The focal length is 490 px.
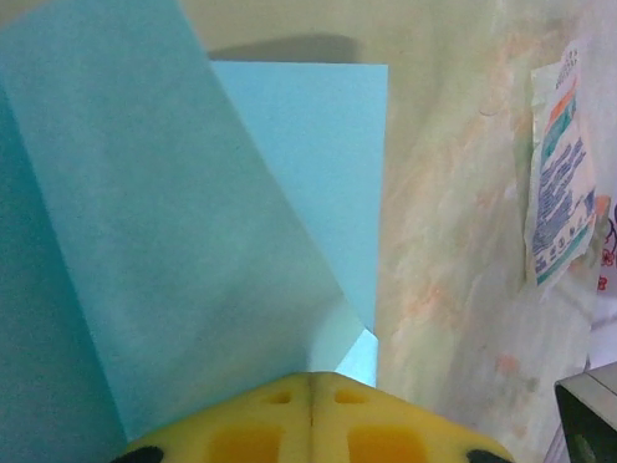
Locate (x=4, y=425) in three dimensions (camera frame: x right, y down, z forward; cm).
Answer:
(-3.5, 2.2, 5.6)

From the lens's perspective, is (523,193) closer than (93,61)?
No

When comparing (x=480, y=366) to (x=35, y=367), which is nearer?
(x=35, y=367)

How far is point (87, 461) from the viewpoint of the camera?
6.6 centimetres

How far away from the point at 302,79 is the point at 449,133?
0.07 meters

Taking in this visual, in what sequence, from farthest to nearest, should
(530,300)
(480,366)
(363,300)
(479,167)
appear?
1. (530,300)
2. (480,366)
3. (479,167)
4. (363,300)

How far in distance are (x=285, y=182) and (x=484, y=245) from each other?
12.6 cm

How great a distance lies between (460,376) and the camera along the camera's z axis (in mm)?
192

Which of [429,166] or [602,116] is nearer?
[429,166]

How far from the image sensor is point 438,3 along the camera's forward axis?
126 millimetres

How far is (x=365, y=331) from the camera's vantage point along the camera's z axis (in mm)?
116

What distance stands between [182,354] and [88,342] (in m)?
0.01

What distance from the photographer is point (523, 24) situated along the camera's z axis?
7.31 inches

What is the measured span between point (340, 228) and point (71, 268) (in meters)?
0.06

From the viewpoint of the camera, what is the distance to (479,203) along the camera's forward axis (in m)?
0.18

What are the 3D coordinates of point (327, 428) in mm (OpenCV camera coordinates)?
(3, 28, 70)

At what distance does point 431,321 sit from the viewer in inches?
6.19

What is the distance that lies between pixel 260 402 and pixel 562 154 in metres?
0.23

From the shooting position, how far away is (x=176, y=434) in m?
0.07

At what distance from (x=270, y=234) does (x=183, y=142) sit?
0.076 ft

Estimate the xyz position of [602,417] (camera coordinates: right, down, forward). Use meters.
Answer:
(0.083, 0.052, 0.139)

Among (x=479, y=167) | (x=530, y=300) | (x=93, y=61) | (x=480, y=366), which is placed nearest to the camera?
(x=93, y=61)

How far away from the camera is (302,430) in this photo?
7.0 cm
